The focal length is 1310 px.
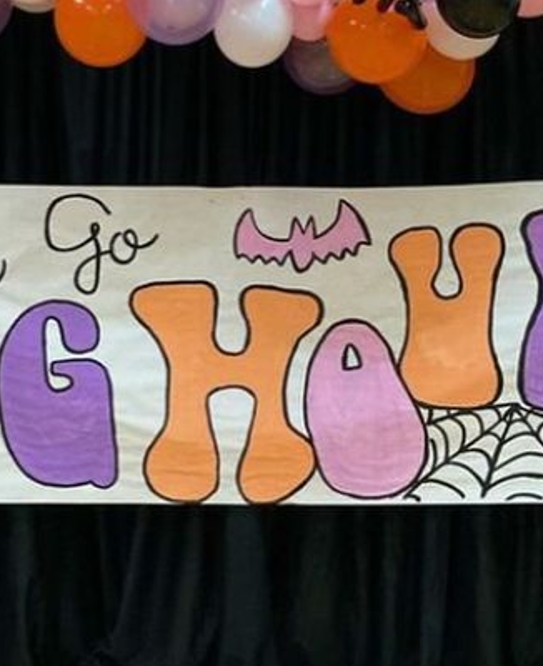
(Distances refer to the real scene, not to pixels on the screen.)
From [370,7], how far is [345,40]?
0.09 metres

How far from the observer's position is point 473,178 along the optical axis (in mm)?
3219

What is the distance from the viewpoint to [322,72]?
2993 mm

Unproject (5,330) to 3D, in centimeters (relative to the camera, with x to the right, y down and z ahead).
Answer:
(-64, -1, 311)

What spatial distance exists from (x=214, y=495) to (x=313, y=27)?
1115 millimetres

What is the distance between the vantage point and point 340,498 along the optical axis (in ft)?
10.4

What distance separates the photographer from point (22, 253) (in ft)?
10.2

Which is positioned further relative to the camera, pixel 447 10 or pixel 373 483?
pixel 373 483

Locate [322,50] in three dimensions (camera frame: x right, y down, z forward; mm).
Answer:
(114, -637, 2964)

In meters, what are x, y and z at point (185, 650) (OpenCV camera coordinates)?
(-0.21, 0.78, 3.25)

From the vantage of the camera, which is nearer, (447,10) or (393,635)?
(447,10)

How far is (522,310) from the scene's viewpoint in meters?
3.18

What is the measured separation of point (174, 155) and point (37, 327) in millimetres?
528

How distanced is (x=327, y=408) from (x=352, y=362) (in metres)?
0.13

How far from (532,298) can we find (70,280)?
1.10m

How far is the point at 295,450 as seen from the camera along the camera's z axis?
3.16 meters

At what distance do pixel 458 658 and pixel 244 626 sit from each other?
1.81 feet

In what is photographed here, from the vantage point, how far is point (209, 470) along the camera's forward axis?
3.14 meters

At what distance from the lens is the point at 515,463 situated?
10.4 ft

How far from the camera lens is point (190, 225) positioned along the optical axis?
313cm

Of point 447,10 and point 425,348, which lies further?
point 425,348
